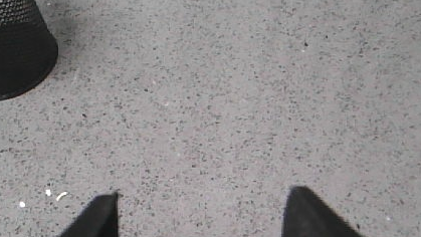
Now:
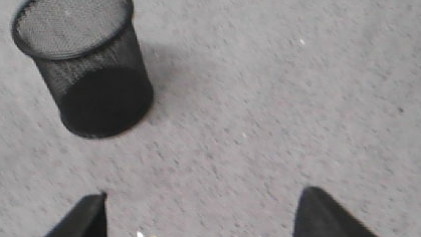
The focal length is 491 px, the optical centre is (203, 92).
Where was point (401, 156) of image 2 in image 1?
[305, 88]
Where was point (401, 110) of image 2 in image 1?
[306, 45]
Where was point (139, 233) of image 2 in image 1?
[46, 190]
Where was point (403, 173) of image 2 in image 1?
[307, 104]
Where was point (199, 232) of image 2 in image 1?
[109, 182]
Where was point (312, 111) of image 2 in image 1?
[221, 53]
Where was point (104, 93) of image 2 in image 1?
out of view
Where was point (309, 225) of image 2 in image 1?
on the gripper
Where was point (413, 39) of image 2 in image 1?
out of view
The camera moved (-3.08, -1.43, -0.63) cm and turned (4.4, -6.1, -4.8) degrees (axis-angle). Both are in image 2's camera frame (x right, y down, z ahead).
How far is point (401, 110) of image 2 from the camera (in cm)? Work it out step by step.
In image 1: (306, 45)
Lens distortion: small
Corrected for the turn = (306, 45) rotated by (-4.4, 6.1, 4.8) degrees = (364, 93)
Disparity in x = 364 - 401 = -37 px
Pixels from centre = 364 - 203 = 161 px
Depth = (focal length × move right - pixels from centre × move ahead) / disparity = (491 × (-3.08) - 161 × (-0.63)) / (-37) = (-1512.28 - (-101.43)) / (-37) = -1410.85 / (-37) = 38.1 cm
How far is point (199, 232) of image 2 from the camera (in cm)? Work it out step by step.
In image 1: (109, 182)
Lens distortion: small
Corrected for the turn = (109, 182) rotated by (-4.4, 6.1, 4.8) degrees = (152, 214)
Disparity in x = 152 - 199 = -47 px
Pixels from centre = 152 - 203 = -51 px
Depth = (focal length × move right - pixels from centre × move ahead) / disparity = (491 × (-3.08) - (-51) × (-0.63)) / (-47) = (-1512.28 - 32.13) / (-47) = -1544.41 / (-47) = 32.9 cm
